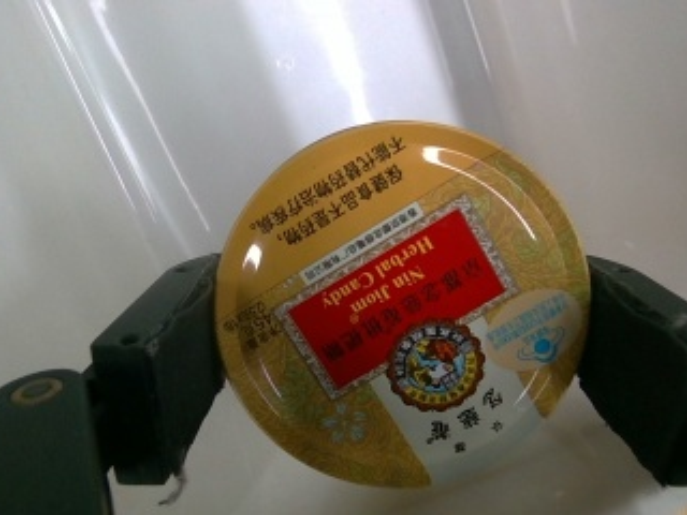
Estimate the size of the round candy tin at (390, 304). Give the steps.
Physical span ~ 6.0 cm
Endpoints: (217, 304), (587, 304)
Apparent span = 587 - 217 = 370 px
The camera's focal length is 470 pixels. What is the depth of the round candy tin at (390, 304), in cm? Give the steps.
Depth = focal length * physical span / apparent span = 470 * 6.0 / 370 = 7.6 cm
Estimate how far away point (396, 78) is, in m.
0.18
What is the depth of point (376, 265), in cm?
7.3
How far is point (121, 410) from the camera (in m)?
0.06
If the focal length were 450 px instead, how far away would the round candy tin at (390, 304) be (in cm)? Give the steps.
Depth = focal length * physical span / apparent span = 450 * 6.0 / 370 = 7.3 cm
